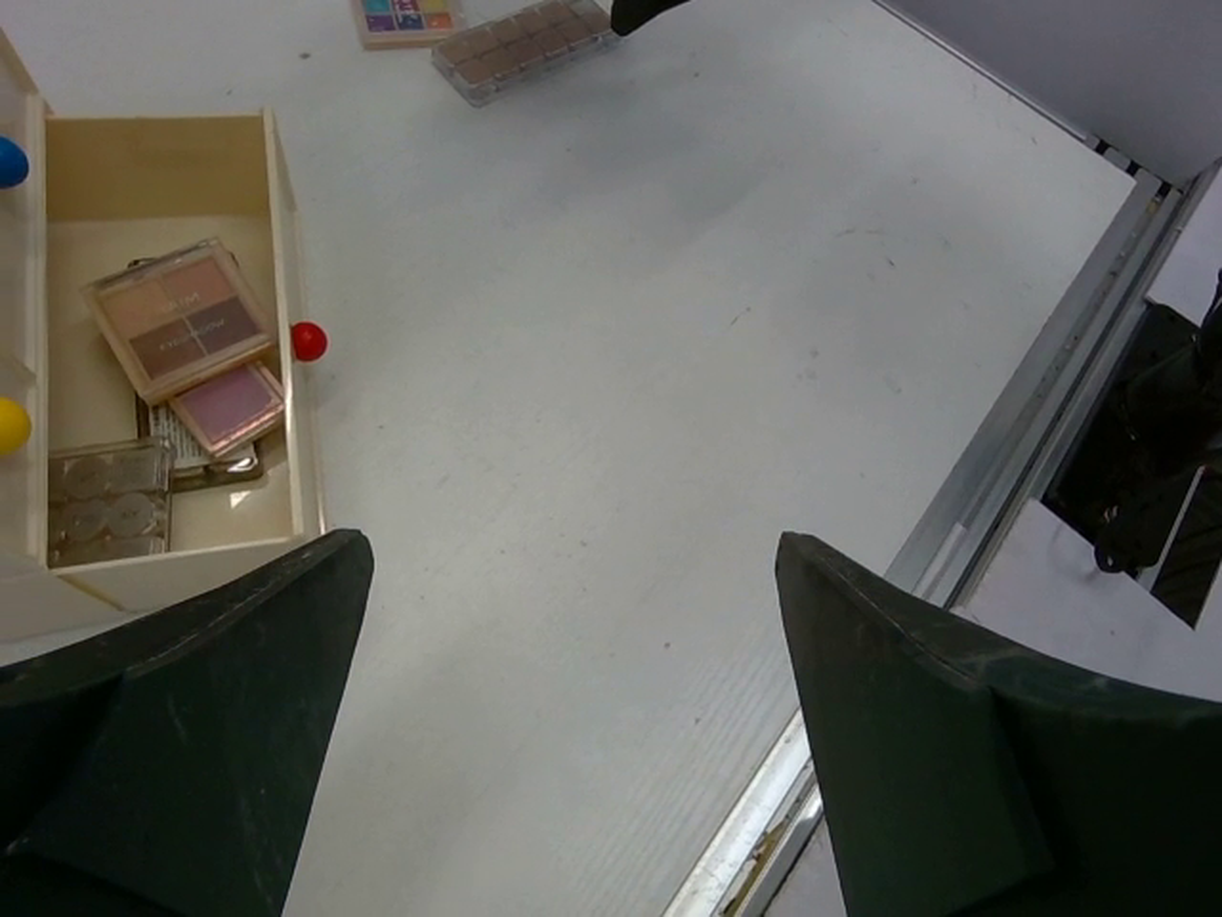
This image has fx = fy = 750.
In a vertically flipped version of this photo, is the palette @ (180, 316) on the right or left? left
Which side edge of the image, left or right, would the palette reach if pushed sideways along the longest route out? right
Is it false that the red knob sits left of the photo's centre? no
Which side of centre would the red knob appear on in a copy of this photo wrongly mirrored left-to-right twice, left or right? left
